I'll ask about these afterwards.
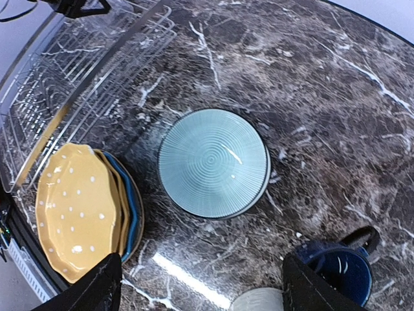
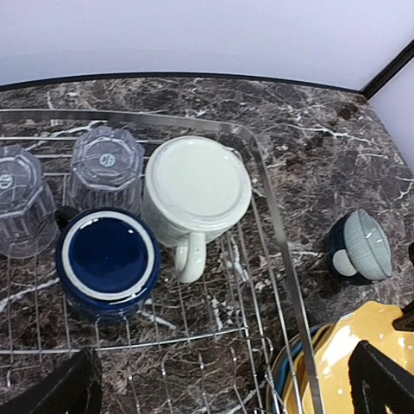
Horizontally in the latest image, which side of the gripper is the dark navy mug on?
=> left
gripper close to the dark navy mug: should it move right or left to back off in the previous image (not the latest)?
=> left
